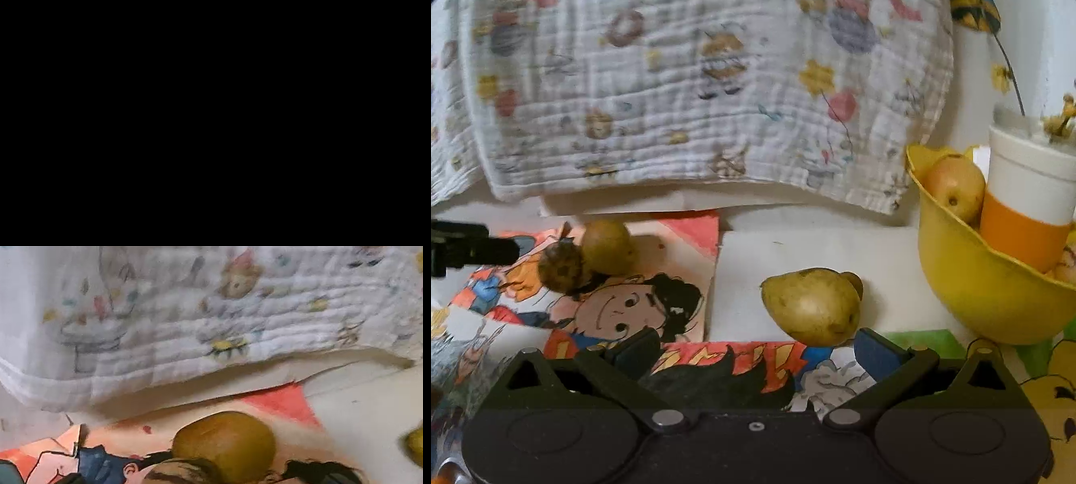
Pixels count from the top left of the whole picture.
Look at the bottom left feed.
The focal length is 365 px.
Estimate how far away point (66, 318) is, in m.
0.15
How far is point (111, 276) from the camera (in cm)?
15.4
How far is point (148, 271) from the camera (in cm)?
17.2
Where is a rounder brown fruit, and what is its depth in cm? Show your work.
Location: (225, 446)
Edge pixels: (189, 423), (271, 467)
Size in pixels = sqrt((271 - 189)**2 + (467 - 423)**2) = 93 px
Real size ~ 6.6 cm
Depth = focal length * real size / size in pixels = 365 * 6.6 / 93 = 25.9 cm
